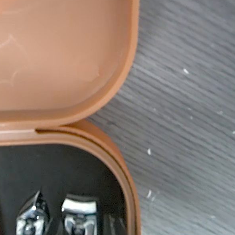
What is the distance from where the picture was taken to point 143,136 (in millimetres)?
112

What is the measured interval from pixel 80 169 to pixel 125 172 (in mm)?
15

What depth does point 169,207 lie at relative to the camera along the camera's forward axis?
12.0 cm

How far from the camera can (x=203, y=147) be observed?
11.5 cm

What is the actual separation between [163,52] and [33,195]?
0.225 feet

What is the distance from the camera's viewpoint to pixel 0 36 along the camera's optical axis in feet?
0.27

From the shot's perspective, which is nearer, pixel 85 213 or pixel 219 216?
pixel 85 213

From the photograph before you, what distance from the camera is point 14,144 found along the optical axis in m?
0.09

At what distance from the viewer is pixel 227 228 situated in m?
0.13

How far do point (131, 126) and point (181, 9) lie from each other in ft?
0.15

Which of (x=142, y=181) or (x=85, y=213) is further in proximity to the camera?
(x=142, y=181)

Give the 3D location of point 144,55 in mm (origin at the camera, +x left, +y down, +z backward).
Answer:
(-10, -23, -104)

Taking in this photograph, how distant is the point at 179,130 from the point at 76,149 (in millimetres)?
44

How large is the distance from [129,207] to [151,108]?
3.6cm

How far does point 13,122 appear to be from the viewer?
84 millimetres

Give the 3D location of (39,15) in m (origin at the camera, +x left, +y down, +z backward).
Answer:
(0.026, -0.032, -0.083)

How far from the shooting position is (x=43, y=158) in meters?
0.09

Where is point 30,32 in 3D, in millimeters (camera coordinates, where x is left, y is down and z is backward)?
(29, -26, -84)

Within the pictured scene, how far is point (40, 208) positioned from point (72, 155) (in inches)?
0.80

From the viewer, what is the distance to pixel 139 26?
0.330ft
